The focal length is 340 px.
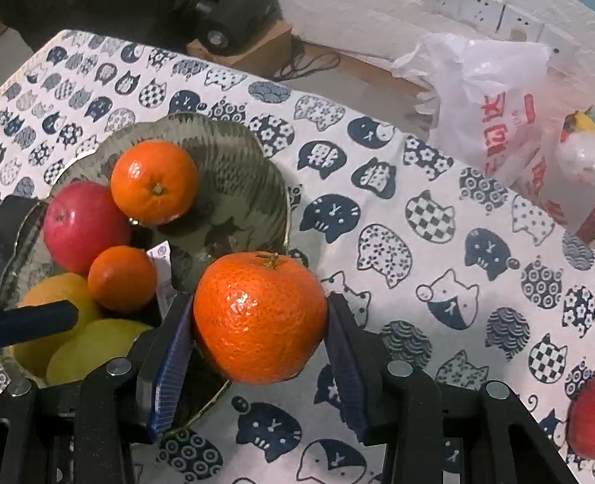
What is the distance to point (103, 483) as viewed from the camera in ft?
0.139

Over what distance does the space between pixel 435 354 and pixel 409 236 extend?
8.2cm

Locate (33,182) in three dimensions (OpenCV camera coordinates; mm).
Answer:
(-296, -63, 298)

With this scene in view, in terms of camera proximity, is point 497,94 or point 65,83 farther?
point 497,94

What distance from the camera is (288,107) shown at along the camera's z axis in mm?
277

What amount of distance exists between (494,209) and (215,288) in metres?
0.216

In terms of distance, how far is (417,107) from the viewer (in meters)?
0.645

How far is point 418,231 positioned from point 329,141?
100mm

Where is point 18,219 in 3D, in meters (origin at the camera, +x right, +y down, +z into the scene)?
(-0.285, -0.018, 0.267)

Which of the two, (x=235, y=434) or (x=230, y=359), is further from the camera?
(x=235, y=434)

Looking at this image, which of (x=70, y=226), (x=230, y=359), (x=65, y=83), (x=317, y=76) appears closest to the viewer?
(x=230, y=359)

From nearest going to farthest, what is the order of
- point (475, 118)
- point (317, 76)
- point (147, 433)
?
point (147, 433) < point (475, 118) < point (317, 76)

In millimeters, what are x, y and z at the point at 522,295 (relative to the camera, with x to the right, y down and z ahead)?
(168, 42, 213)

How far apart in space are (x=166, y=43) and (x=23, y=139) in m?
0.495

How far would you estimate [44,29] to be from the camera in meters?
0.484

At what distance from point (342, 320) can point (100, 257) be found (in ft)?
0.562

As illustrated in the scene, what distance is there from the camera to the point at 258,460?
175mm

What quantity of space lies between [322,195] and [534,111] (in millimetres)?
544

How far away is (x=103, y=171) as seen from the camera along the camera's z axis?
25.8cm

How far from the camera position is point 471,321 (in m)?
0.212

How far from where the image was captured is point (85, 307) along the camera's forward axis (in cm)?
19.0

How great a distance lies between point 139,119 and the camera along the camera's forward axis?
315mm
